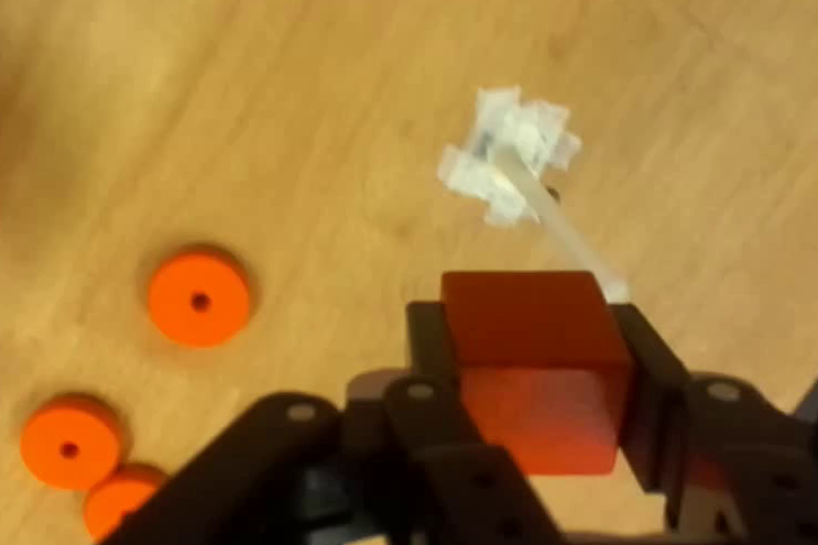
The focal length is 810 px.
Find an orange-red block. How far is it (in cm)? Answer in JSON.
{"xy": [545, 362], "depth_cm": 14.1}
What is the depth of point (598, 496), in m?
0.355
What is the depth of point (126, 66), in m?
0.271
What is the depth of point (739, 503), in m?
0.095
